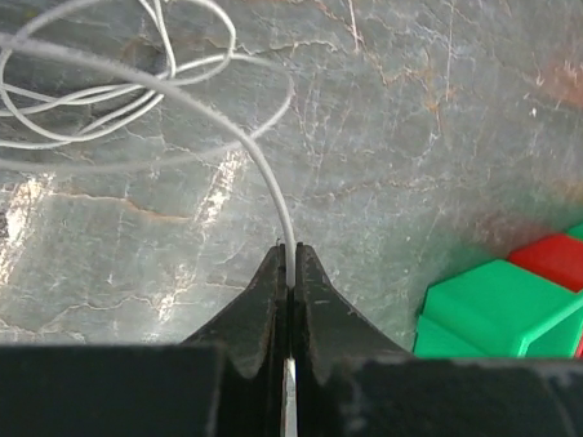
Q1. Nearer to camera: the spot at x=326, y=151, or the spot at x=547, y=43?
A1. the spot at x=326, y=151

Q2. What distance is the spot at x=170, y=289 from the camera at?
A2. 22.7 cm

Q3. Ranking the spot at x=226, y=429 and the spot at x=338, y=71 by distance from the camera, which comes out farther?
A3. the spot at x=338, y=71

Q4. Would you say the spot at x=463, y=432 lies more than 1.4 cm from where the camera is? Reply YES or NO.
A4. YES

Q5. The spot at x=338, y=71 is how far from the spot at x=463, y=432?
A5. 22.8 cm

